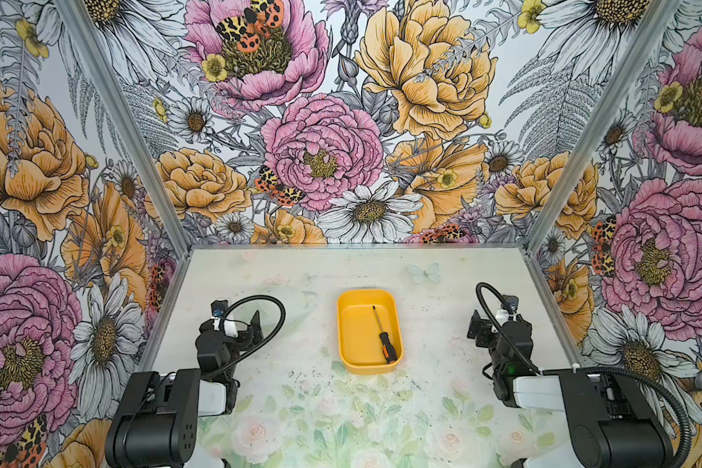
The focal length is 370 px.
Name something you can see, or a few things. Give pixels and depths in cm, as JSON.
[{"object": "orange black screwdriver", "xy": [390, 357], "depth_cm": 94.9}, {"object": "yellow plastic bin", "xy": [360, 347], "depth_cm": 98.4}]
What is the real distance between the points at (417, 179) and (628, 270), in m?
0.574
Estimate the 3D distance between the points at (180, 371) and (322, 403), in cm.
44.9
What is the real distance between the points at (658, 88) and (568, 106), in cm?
18.1
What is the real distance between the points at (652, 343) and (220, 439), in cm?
98.9
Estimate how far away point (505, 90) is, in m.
0.897
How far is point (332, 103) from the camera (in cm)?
91.6
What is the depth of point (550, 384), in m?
0.595
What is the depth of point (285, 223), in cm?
120.8
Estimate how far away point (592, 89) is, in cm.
89.3
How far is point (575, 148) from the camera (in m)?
1.001
